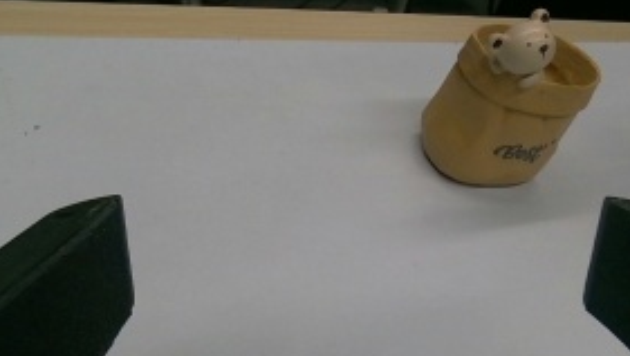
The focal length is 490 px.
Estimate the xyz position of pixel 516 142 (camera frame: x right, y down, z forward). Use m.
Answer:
(0.117, -0.021, 0.280)

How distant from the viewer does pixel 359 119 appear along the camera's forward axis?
0.338 metres

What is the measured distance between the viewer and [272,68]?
0.368 m

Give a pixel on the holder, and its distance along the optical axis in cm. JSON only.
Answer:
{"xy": [507, 110], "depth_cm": 26.8}

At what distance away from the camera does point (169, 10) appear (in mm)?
447

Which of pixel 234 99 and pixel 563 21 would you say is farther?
pixel 563 21

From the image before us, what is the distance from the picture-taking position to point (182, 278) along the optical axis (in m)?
0.221

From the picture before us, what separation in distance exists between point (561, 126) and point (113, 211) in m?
0.268

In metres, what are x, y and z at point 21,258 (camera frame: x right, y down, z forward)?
(-0.041, 0.011, 0.068)

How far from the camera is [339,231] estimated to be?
10.16 inches

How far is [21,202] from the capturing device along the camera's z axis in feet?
0.782

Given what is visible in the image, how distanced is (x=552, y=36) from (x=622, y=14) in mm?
1103

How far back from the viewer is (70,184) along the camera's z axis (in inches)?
9.93

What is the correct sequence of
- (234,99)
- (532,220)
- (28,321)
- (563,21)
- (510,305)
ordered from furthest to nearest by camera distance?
(563,21)
(234,99)
(532,220)
(510,305)
(28,321)

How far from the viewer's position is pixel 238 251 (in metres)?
0.237

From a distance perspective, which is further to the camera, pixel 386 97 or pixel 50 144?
pixel 386 97

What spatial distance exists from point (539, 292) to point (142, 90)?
267 mm

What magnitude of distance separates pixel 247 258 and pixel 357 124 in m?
0.138
